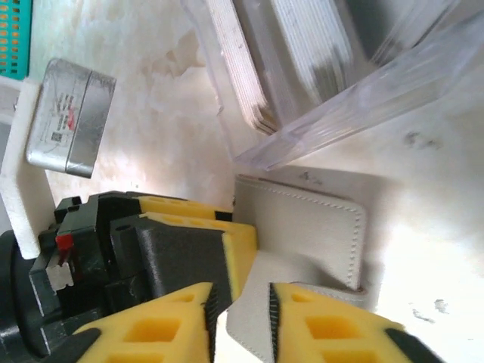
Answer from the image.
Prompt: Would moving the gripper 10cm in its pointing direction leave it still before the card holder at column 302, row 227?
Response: no

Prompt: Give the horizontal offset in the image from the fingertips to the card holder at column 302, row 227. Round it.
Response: right: 3cm

